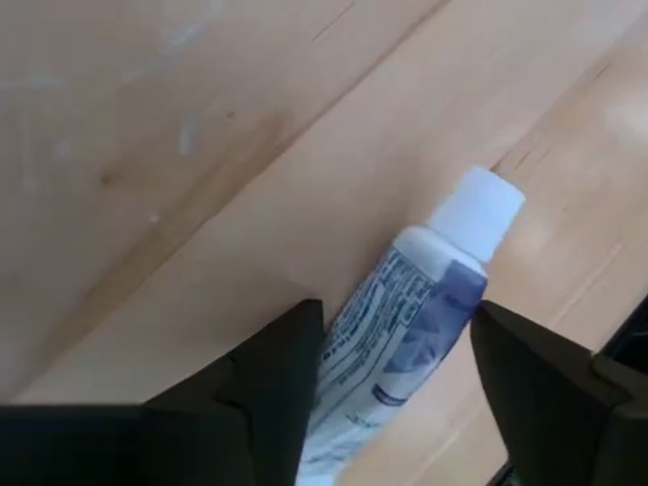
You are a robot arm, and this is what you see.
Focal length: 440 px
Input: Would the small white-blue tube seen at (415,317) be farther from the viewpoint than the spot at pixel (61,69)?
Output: yes
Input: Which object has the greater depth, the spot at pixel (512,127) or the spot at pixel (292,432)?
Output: spot at pixel (512,127)
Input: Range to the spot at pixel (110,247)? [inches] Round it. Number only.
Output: 3
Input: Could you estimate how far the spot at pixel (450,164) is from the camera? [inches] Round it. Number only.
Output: 4
